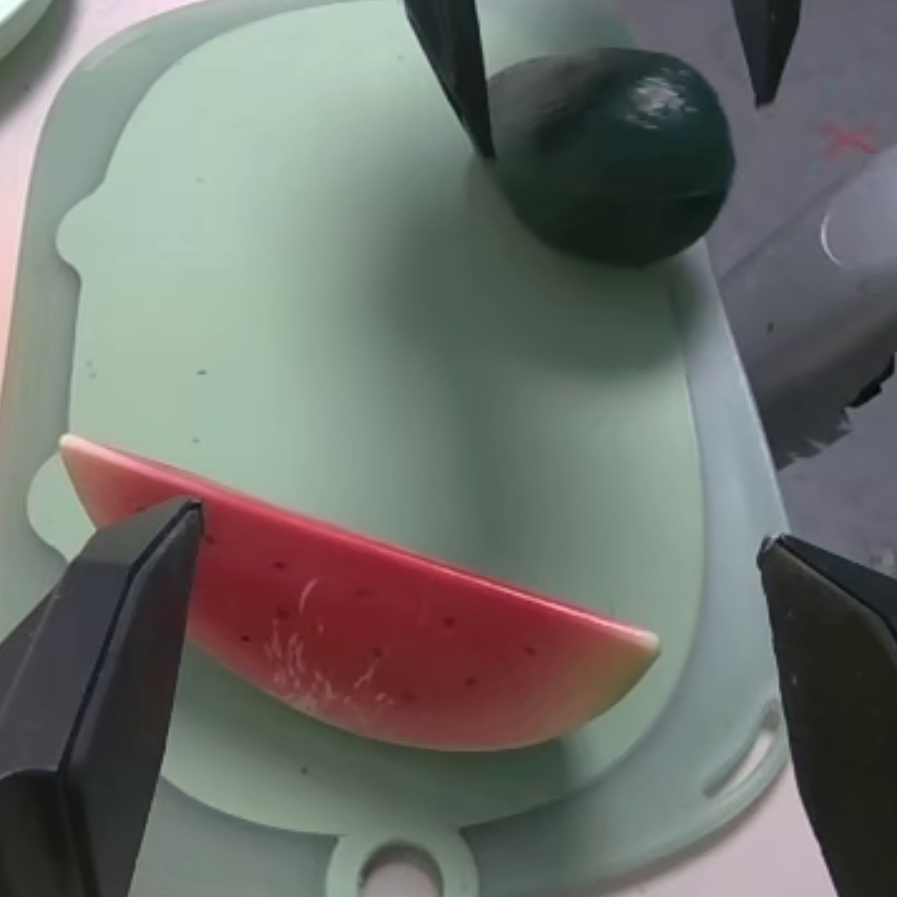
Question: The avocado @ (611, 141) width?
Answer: 6.5 centimeters

